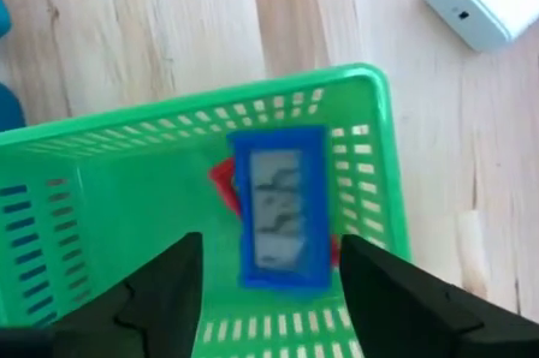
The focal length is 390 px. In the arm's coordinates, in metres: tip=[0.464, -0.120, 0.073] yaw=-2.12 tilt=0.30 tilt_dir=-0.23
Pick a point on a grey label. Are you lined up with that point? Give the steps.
Grey label: at (278, 210)
Where the gripper would land: (275, 221)
Error right in the image ≈ 0.001 m
Error up in the image ≈ 0.004 m
Image right, in the arm's axes = (cos(yaw), sin(yaw)) = (cos(-2.12), sin(-2.12)) = (-0.522, -0.853)
Image up, in the arm's axes = (-sin(yaw), cos(yaw)) = (0.853, -0.522)
Move = error right * image right + error up * image up = 0.001 * (-0.522, -0.853) + 0.004 * (0.853, -0.522) = (0.003, -0.003) m
Target = tip + move = (0.464, -0.120) + (0.003, -0.003) = (0.467, -0.123) m
Distance to move = sqrt(0.003^2 + (-0.003)^2) = 0.004 m
Lined up (within 0.02 m)? 0.004 < 0.02, so yes
